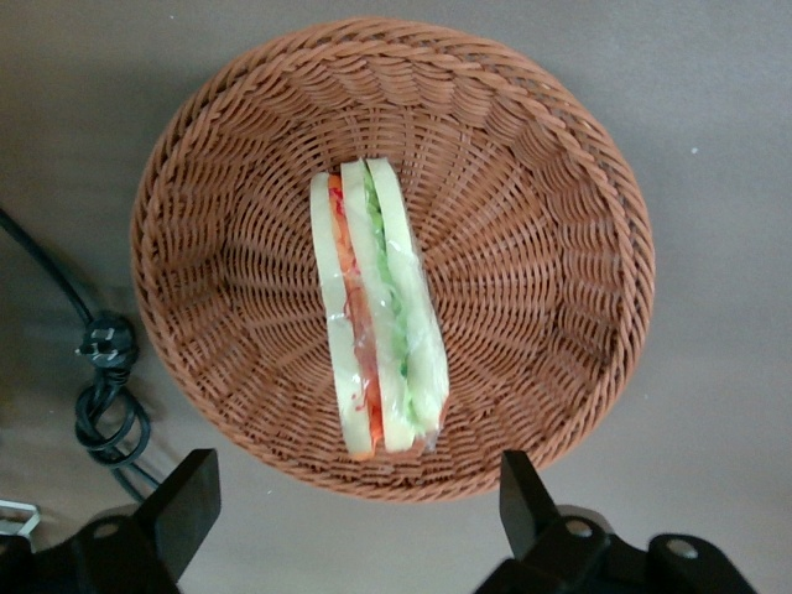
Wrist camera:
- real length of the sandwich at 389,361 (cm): 15
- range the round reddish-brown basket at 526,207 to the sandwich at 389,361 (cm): 12
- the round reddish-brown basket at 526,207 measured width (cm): 28
